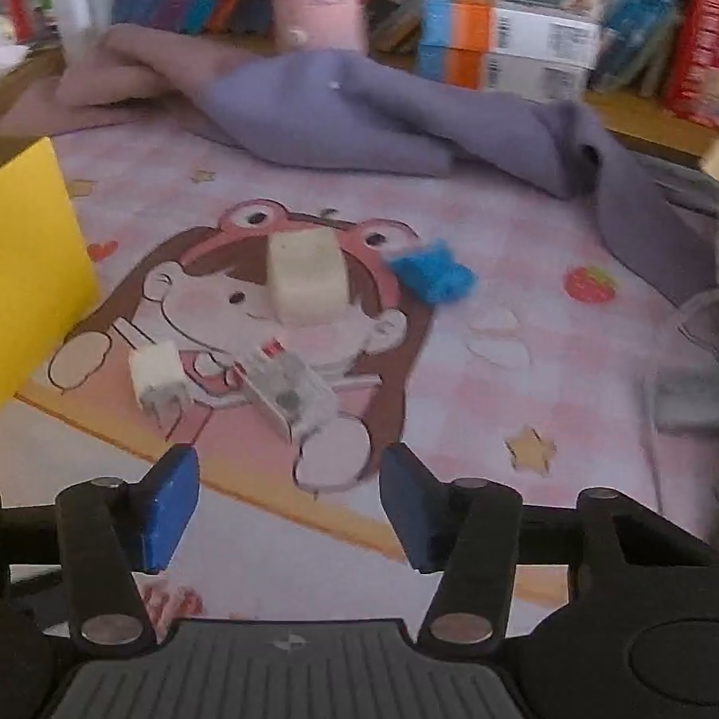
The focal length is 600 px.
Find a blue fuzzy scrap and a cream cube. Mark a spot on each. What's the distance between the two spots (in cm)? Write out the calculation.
Blue fuzzy scrap: at (430, 275), depth ~ 33.7 cm
Cream cube: at (306, 275), depth ~ 32.9 cm
Offset in the image plane ~ 7.2 cm
Depth offset = 33.7 - 32.9 = 0.8 cm
Straight-line distance = sqrt(offset in the image plane**2 + depth offset**2) = sqrt(7.2**2 + 0.8**2) = 7.2 cm
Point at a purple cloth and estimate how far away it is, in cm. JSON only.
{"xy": [386, 120], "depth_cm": 43.8}
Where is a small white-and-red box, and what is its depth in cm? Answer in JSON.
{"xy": [287, 395], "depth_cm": 28.8}
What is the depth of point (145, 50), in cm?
50.5
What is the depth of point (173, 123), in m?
0.546
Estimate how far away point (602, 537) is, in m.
0.068
